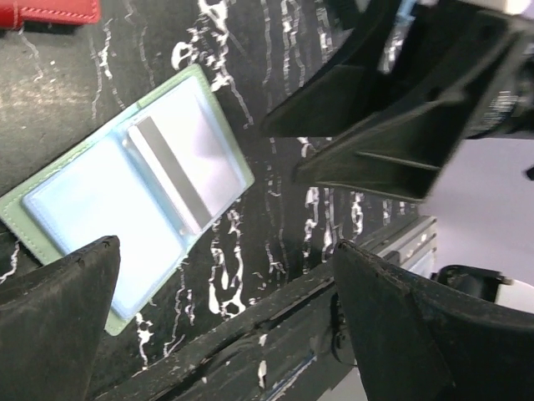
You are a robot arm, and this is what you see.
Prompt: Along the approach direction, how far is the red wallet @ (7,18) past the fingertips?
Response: About 3.2 inches.

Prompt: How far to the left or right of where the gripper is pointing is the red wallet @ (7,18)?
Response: 3.8 inches left.

